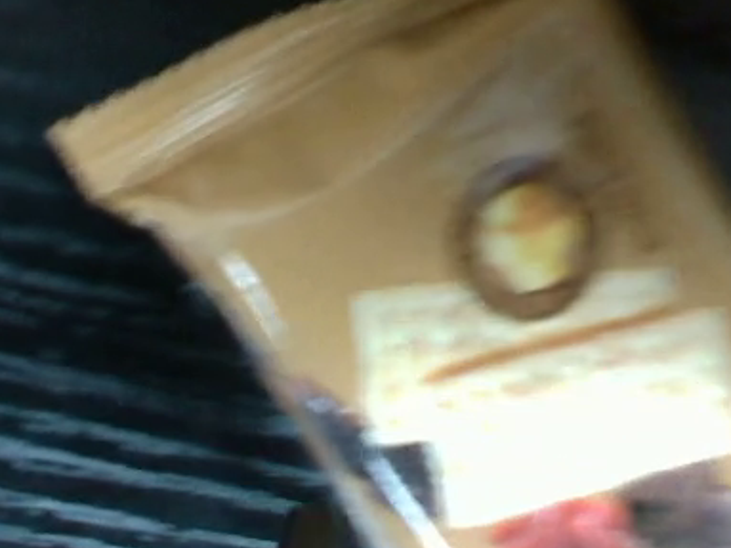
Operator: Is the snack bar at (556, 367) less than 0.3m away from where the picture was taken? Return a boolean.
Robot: True
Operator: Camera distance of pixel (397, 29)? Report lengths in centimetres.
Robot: 11.9cm
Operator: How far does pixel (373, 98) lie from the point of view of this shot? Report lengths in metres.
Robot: 0.119m
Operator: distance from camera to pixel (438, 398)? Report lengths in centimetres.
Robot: 12.1cm
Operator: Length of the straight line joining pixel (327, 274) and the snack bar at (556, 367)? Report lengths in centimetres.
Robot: 2.7cm
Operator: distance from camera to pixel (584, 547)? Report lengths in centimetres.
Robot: 12.7cm
